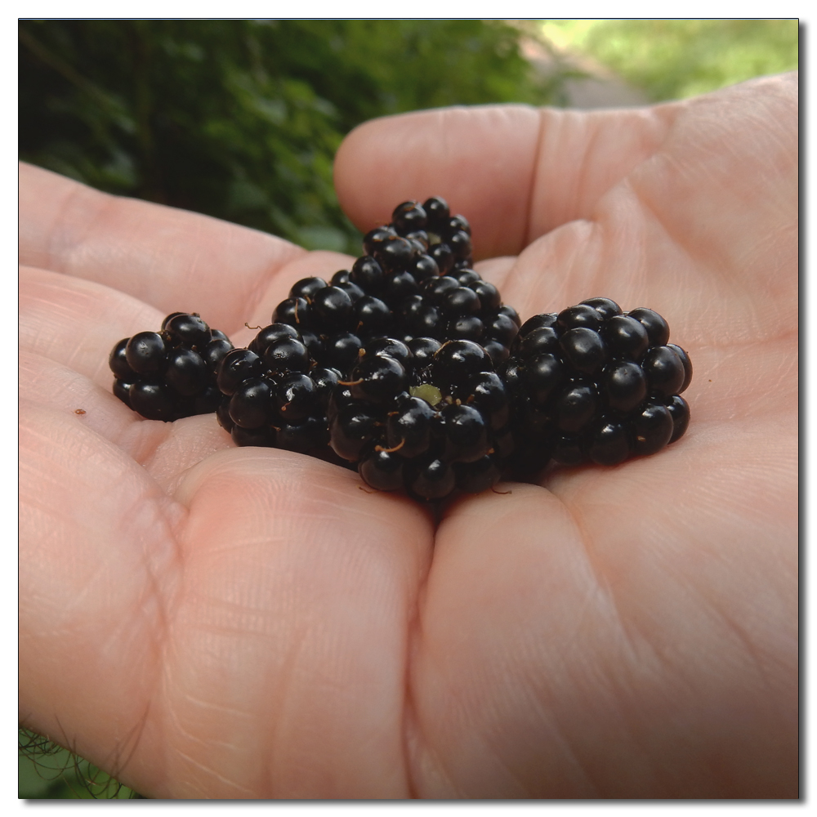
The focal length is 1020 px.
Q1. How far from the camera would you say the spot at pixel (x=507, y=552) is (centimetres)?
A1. 10.2 centimeters.

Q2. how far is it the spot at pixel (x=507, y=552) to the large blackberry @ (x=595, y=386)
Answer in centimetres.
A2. 2.3 centimeters.

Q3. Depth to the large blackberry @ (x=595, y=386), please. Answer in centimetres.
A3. 11.3 centimeters.

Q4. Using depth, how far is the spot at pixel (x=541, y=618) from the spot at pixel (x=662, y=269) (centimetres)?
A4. 6.5 centimeters.

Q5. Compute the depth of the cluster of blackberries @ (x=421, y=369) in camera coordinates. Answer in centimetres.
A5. 11.9 centimeters.

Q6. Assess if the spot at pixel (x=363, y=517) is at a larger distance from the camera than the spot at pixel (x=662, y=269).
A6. No.

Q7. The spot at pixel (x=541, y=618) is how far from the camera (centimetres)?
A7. 9.7 centimeters.

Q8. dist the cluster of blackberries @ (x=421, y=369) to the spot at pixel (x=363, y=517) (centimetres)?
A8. 2.1 centimeters.

